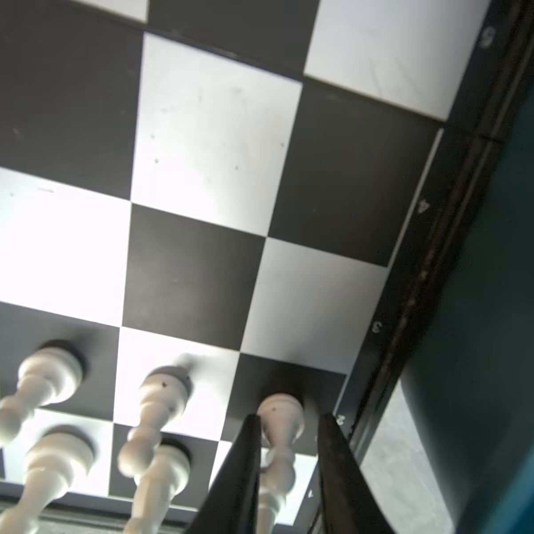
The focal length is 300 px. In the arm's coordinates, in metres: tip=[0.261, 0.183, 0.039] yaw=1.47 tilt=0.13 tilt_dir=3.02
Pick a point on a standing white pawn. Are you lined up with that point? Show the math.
Standing white pawn: at (281, 410)
Where the gripper would land: (285, 430)
Error right in the picture ~ -0.001 m
Error up in the picture ~ 0.006 m
Picture right, in the arm's axes = (cos(yaw), sin(yaw)) = (cos(1.47), sin(1.47)) = (0.101, 0.995)
Picture up, in the arm's axes = (-sin(yaw), cos(yaw)) = (-0.995, 0.101)
Move = error right * picture right + error up * picture up = -0.001 * (0.101, 0.995) + 0.006 * (-0.995, 0.101) = (-0.006, 0.000) m
Goal = tip + move = (0.261, 0.183) + (-0.006, 0.000) = (0.255, 0.183) m
Distance to move = sqrt((-0.006)**2 + 0.000**2) = 0.006 m
Lined up (within 0.02 m)? 0.006 < 0.02, so yes
